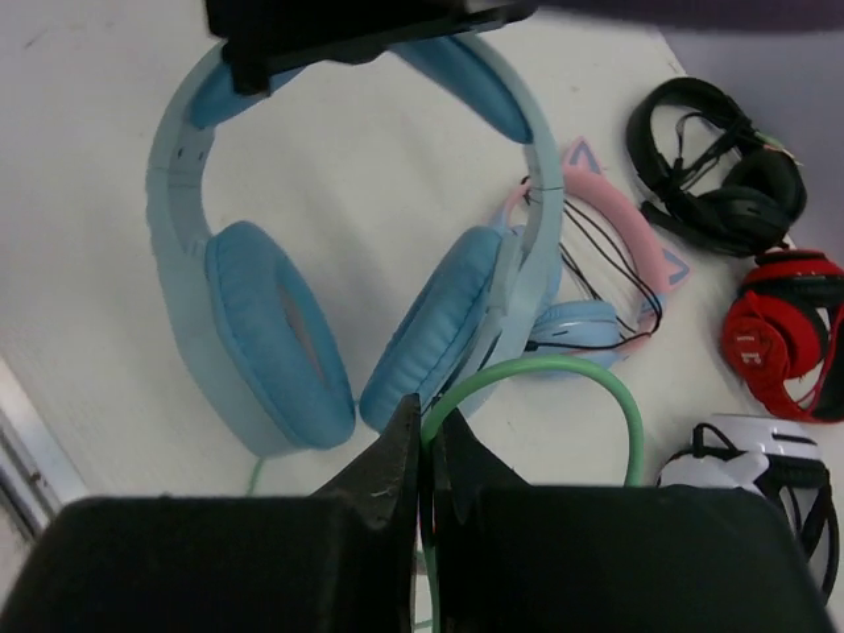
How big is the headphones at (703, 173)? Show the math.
Physical size ≈ 19.4 cm
Opposite edges: (635, 109), (779, 245)
Size in pixels = √((779 − 635)² + (245 − 109)²) = 198 px
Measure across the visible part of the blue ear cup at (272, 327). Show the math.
Physical size ≈ 10.6 cm
Opposite edges: (220, 232), (335, 443)
Size in pixels = √((335 − 220)² + (443 − 232)²) = 240 px
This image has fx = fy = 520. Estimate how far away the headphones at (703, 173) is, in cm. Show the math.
Distance = focal length × physical size / size in pixels = 520 × 19.4 / 198 = 50.9 cm
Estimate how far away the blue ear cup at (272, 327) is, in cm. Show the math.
Distance = focal length × physical size / size in pixels = 520 × 10.6 / 240 = 23.0 cm
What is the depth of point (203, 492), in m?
0.348
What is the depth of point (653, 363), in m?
0.491
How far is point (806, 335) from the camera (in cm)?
45.1
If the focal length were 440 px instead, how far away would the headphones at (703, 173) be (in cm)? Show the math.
Distance = focal length × physical size / size in pixels = 440 × 19.4 / 198 = 43.1 cm
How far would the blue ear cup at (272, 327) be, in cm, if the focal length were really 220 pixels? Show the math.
Distance = focal length × physical size / size in pixels = 220 × 10.6 / 240 = 9.7 cm
